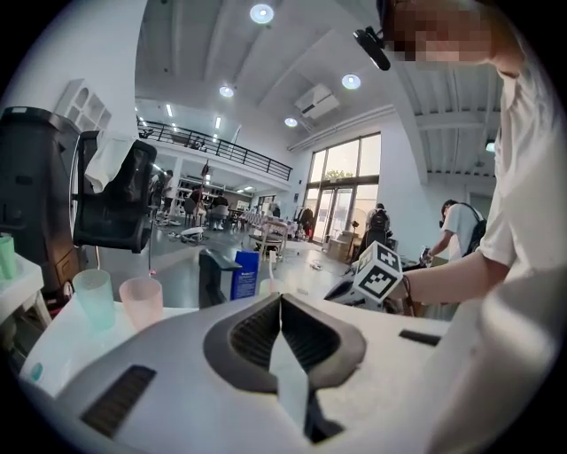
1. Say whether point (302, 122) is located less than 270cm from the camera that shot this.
nope
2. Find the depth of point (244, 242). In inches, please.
120.7in
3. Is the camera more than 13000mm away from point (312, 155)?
nope
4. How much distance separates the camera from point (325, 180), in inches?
200.7in
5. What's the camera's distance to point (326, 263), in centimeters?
282.2cm
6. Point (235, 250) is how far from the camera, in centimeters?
237.9cm
